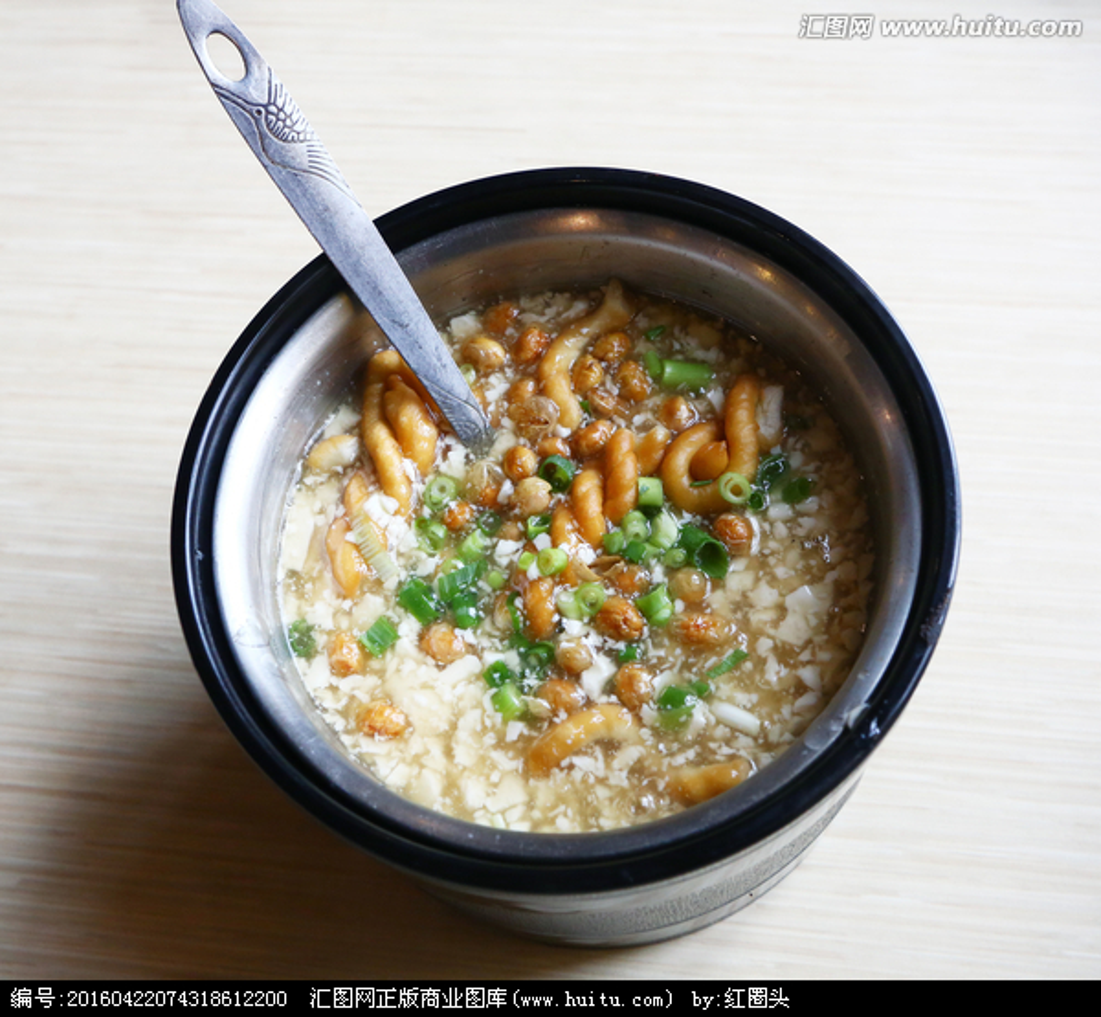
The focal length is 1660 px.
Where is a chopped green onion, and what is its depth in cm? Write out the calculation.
Pixel: (371, 544)
Edges: (355, 507), (389, 579)
Span in pixels = sqrt((389 - 355)^2 + (579 - 507)^2) = 80 px
Physical span ≈ 1.6 cm
Depth = focal length * physical span / span in pixels = 1660 * 1.6 / 80 = 33.2 cm
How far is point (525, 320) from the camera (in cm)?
35.2
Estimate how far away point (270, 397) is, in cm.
31.7
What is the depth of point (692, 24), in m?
0.416
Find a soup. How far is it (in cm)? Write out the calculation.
Pixel: (577, 568)
Edges: (290, 645), (857, 485)
Span in pixels = sqrt((857 - 290)^2 + (645 - 485)^2) = 589 px
Physical span ≈ 11.4 cm
Depth = focal length * physical span / span in pixels = 1660 * 11.4 / 589 = 32.1 cm
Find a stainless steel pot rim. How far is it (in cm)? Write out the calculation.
Pixel: (641, 841)
Edges: (255, 753), (900, 335)
Span in pixels = sqrt((900 - 255)^2 + (753 - 335)^2) = 769 px
Physical span ≈ 13.5 cm
Depth = focal length * physical span / span in pixels = 1660 * 13.5 / 769 = 29.1 cm
